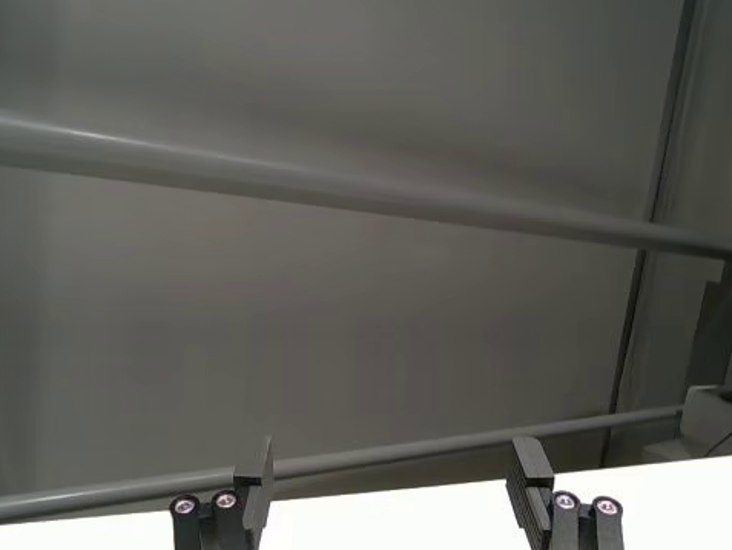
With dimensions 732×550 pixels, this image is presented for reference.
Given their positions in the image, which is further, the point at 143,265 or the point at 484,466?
the point at 484,466

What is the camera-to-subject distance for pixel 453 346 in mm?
1106

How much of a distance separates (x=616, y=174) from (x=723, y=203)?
1.605 feet

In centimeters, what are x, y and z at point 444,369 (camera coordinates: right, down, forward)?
(14.3, 17.3, 110.1)

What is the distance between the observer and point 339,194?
670 millimetres

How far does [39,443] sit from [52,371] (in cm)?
9.4

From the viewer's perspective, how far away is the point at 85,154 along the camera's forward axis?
51.6 centimetres

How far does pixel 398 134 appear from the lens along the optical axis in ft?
3.19

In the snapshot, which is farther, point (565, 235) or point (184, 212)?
point (565, 235)

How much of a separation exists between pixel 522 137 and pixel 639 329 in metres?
0.60

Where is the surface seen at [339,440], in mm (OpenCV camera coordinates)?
(-44, 276, 998)

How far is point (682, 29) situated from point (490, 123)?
62.0 centimetres

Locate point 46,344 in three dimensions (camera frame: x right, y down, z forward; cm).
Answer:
(-39.0, 8.5, 72.5)

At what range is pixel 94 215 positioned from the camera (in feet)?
2.39

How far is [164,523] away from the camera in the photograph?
0.36 metres

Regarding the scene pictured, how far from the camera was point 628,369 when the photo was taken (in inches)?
56.34

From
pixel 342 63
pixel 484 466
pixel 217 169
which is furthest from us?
pixel 484 466

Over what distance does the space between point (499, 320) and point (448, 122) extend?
0.39 meters

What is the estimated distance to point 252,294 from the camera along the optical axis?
86.1 centimetres

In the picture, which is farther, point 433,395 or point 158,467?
point 433,395

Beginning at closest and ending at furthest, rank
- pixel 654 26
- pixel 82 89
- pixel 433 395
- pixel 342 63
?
pixel 82 89 → pixel 342 63 → pixel 433 395 → pixel 654 26

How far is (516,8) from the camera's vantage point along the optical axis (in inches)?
42.12

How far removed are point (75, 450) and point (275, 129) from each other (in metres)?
0.51
